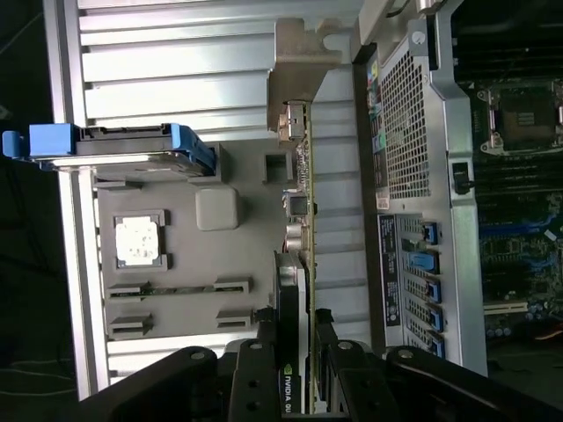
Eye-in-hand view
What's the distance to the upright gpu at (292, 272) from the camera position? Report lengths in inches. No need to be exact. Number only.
6
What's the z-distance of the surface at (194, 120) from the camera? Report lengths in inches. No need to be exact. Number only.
15
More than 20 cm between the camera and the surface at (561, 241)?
yes
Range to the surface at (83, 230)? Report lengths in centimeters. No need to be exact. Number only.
38
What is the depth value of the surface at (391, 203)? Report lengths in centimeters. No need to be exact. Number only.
32
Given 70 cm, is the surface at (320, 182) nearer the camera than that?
yes
